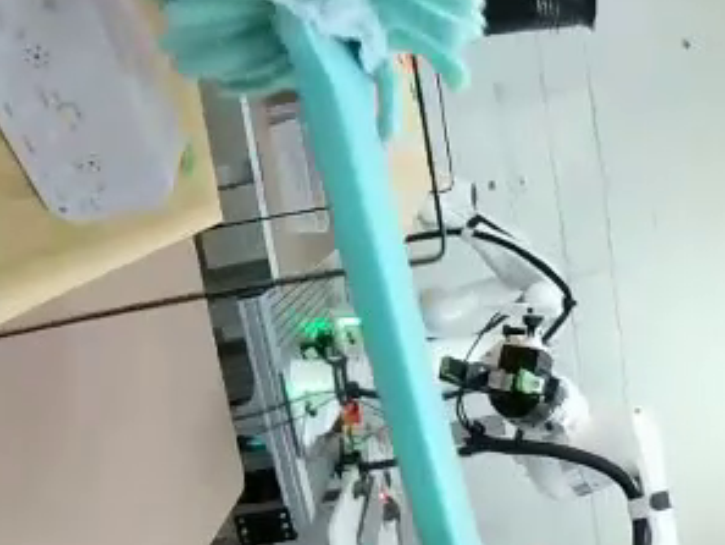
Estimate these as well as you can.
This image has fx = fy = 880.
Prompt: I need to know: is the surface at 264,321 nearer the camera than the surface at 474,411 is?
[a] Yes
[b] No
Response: b

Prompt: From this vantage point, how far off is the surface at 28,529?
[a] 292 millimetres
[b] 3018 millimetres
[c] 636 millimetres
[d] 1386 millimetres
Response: c

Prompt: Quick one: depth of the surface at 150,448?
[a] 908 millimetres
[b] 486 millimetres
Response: a

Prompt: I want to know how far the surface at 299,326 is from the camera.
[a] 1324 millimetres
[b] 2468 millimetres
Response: b

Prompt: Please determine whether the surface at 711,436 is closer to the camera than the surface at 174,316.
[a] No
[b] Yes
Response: a

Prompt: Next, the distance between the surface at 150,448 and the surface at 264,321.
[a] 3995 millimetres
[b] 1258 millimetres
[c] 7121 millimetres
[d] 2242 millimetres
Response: b

